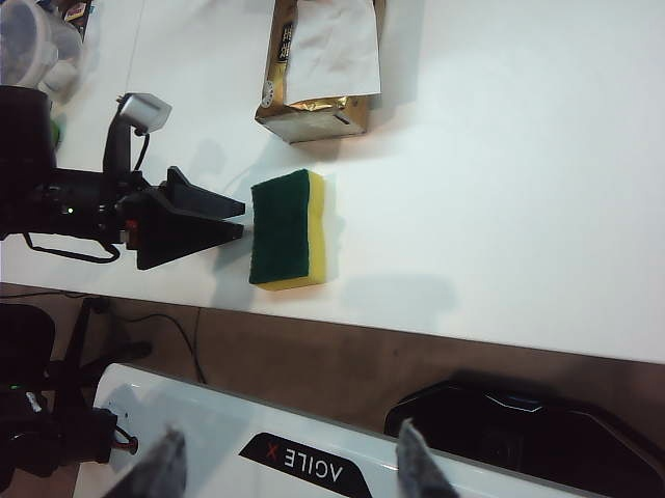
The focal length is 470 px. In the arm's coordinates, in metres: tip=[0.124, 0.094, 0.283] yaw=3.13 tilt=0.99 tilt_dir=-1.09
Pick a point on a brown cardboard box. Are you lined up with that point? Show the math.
Brown cardboard box: pixel (334, 116)
Spot straight below the gripper: (650, 394)
Gap right in the image: about -0.156 m
Gap up in the image: about 0.233 m
Image right, in the arm's axes = (cos(yaw), sin(yaw)) = (cos(3.13), sin(3.13)) = (-1.000, 0.012)
Image up, in the arm's axes = (-sin(yaw), cos(yaw)) = (-0.012, -1.000)
Move = gap right * image right + gap up * image up = -0.156 * (-1.000, 0.012) + 0.233 * (-0.012, -1.000) = (0.153, -0.235) m
Goal = tip + move = (0.124, 0.094) + (0.153, -0.235) = (0.277, -0.141) m
Distance to move = sqrt(0.153^2 + (-0.235)^2) = 0.280 m
Lined up (within 0.02 m)? 0.280 >= 0.02, so no
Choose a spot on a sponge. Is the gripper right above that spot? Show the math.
Sponge: pixel (289, 249)
Spot straight below the gripper: (650, 394)
Gap right in the image: about -0.212 m
Gap up in the image: about 0.124 m
Image right, in the arm's axes = (cos(yaw), sin(yaw)) = (cos(3.13), sin(3.13)) = (-1.000, 0.012)
Image up, in the arm's axes = (-sin(yaw), cos(yaw)) = (-0.012, -1.000)
Move = gap right * image right + gap up * image up = -0.212 * (-1.000, 0.012) + 0.124 * (-0.012, -1.000) = (0.211, -0.127) m
Goal = tip + move = (0.124, 0.094) + (0.211, -0.127) = (0.335, -0.033) m
Distance to move = sqrt(0.211^2 + (-0.127)^2) = 0.246 m
Lined up (within 0.02 m)? 0.246 >= 0.02, so no
